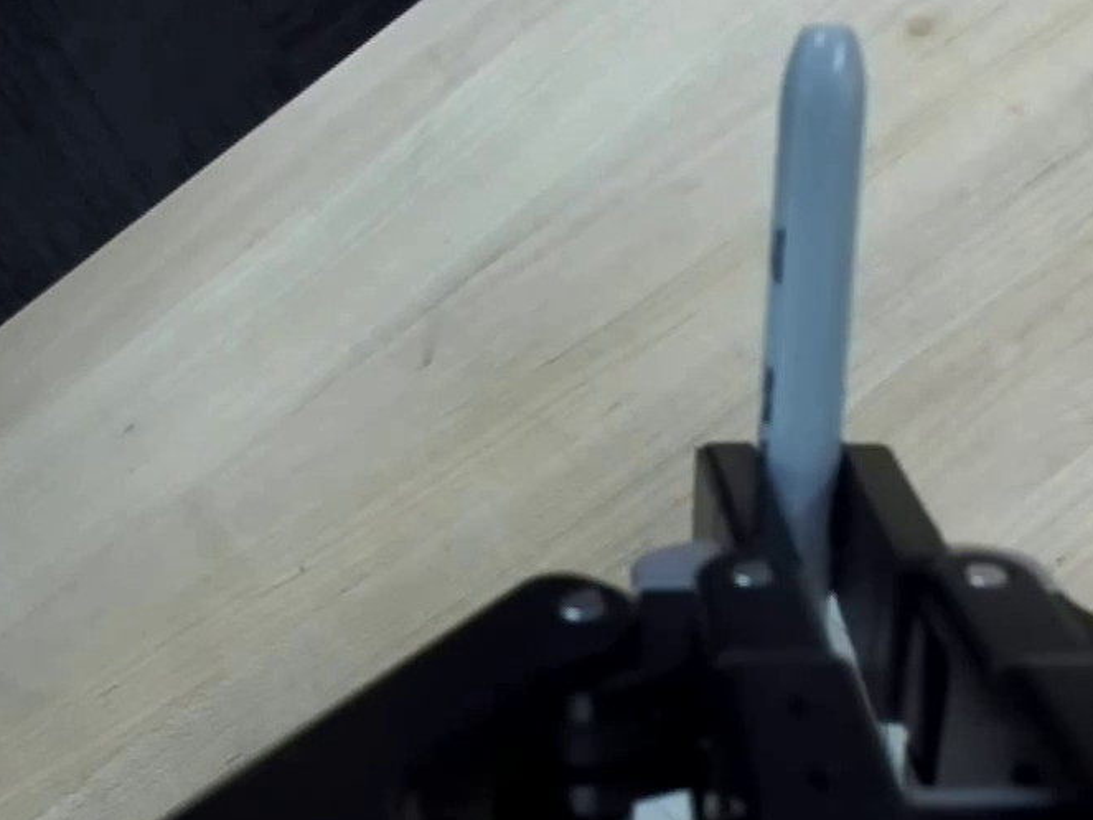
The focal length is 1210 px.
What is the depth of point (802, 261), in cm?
15.5
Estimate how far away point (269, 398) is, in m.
0.31
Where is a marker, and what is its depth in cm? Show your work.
Location: (815, 271)
Edge pixels: (767, 300), (851, 306)
Apparent size = sqrt((851 - 767)^2 + (306 - 300)^2) = 84 px
True size ≈ 1.1 cm
Distance from the camera = focal length * true size / apparent size = 1210 * 1.1 / 84 = 15.8 cm
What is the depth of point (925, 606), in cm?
13.1
